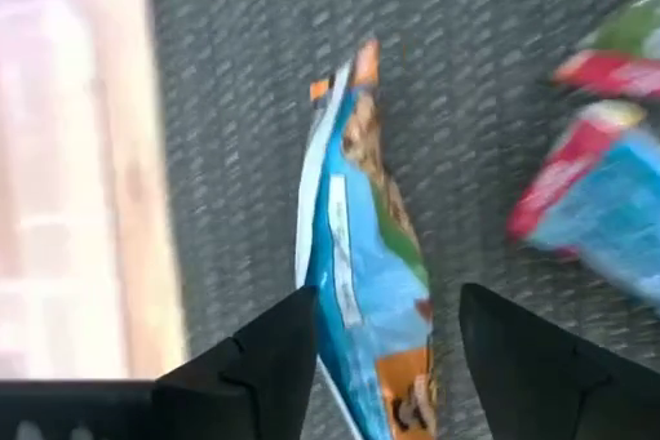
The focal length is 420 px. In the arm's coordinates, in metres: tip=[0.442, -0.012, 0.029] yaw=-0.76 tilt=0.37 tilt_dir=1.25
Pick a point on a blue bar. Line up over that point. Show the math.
Blue bar: at (364, 267)
Where the gripper would land: (393, 305)
Error right in the image: about -0.007 m
Error up in the image: about 0.010 m
Image right, in the arm's axes = (cos(yaw), sin(yaw)) = (cos(-0.76), sin(-0.76)) = (0.725, -0.689)
Image up, in the arm's axes = (-sin(yaw), cos(yaw)) = (0.689, 0.725)
Move = error right * image right + error up * image up = -0.007 * (0.725, -0.689) + 0.010 * (0.689, 0.725) = (0.002, 0.012) m
Goal = tip + move = (0.442, -0.012) + (0.002, 0.012) = (0.444, 0.000) m
Distance to move = sqrt(0.002^2 + 0.012^2) = 0.012 m
Lined up already (within 0.02 m)? 0.012 < 0.02, so yes
